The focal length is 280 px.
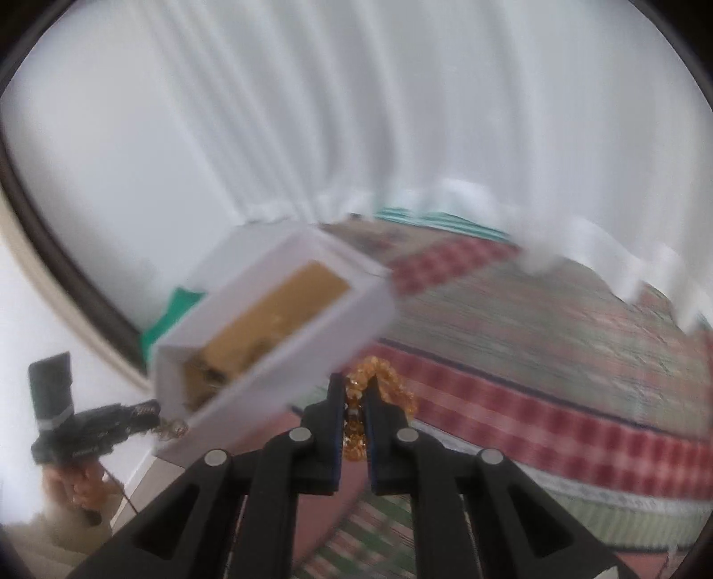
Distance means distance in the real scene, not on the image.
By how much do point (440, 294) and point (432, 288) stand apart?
0.021 metres

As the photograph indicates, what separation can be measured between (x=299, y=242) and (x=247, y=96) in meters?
0.459

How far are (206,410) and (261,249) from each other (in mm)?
634

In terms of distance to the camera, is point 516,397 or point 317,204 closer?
point 516,397

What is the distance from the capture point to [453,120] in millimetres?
398

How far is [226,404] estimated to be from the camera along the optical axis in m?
0.343

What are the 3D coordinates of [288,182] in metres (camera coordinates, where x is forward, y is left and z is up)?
(0.724, 0.183, 0.364)

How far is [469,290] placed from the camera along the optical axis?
17.15 inches

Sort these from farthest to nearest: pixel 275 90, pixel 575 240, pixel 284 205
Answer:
pixel 284 205
pixel 275 90
pixel 575 240

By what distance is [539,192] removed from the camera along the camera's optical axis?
29.9cm

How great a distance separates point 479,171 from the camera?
0.447 m

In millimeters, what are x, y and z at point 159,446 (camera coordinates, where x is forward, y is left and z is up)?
(314, 308, -221)

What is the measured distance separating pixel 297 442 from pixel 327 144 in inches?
25.98

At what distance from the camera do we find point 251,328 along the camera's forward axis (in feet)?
1.907

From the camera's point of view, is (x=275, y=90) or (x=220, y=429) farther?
(x=275, y=90)

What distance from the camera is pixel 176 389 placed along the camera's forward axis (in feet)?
1.625

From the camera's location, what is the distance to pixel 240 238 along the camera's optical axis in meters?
1.018
